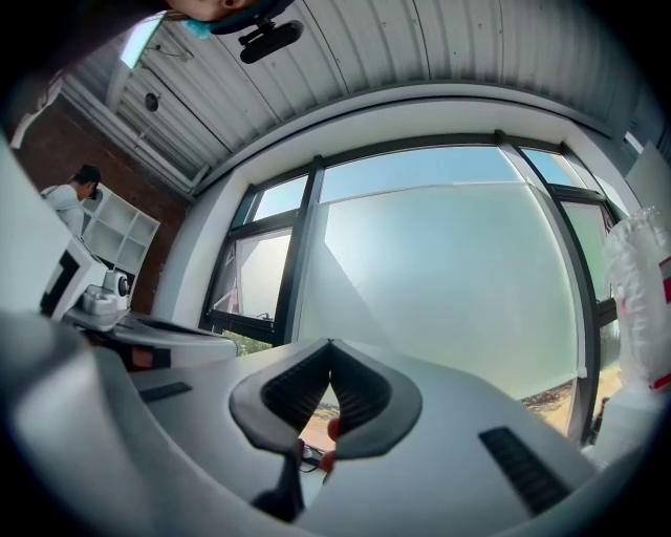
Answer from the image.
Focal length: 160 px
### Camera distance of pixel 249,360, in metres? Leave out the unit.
0.065

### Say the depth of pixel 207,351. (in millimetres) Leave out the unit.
88

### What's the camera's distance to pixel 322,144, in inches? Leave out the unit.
47.3

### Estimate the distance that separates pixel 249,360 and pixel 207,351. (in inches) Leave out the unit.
2.3

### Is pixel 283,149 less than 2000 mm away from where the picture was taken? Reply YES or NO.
YES

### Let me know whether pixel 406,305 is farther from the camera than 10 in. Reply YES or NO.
YES

